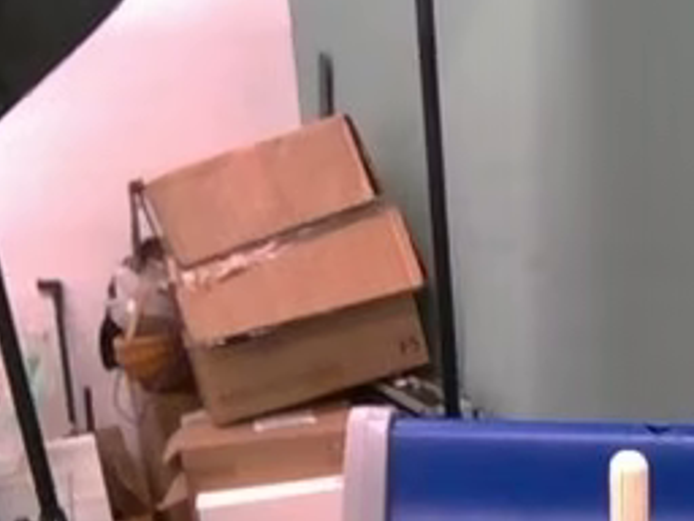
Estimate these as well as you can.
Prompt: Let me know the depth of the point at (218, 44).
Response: The depth is 264 cm.

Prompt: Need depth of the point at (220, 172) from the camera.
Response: 182 cm or so.

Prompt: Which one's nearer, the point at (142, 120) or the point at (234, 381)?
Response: The point at (234, 381) is nearer the lens.

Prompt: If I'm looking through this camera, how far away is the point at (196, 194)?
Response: It's 181 cm away.

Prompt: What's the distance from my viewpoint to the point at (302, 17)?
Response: It's 257 cm away.

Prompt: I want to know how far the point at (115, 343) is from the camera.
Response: It's roughly 222 cm from the lens.

